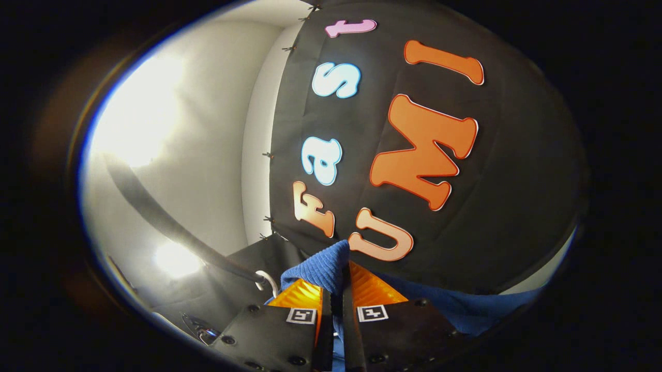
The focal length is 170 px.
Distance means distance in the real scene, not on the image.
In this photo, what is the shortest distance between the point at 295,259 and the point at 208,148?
1093mm

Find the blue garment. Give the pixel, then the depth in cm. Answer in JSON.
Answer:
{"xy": [320, 268], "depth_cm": 11.1}

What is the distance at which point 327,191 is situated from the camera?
2.535ft

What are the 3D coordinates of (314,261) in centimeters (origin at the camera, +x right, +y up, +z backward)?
(-1.5, -6.6, -12.3)

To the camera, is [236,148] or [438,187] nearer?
[438,187]

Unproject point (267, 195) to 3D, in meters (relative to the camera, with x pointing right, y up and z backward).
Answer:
(-0.443, -0.041, -1.080)

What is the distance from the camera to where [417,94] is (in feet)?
1.315

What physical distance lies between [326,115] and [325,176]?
31.7 cm

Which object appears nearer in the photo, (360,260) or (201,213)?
(360,260)

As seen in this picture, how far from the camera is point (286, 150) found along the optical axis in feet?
2.878

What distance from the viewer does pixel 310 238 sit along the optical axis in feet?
2.951

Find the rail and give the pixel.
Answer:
(171,227)

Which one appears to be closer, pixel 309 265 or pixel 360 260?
pixel 309 265

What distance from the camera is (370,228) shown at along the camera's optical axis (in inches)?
26.58

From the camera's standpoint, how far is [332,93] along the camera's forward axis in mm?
590

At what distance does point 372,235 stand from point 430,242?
25.3cm

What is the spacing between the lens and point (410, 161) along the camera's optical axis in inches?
19.67

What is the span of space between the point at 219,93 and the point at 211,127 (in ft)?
1.000

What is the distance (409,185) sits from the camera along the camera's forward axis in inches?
20.65
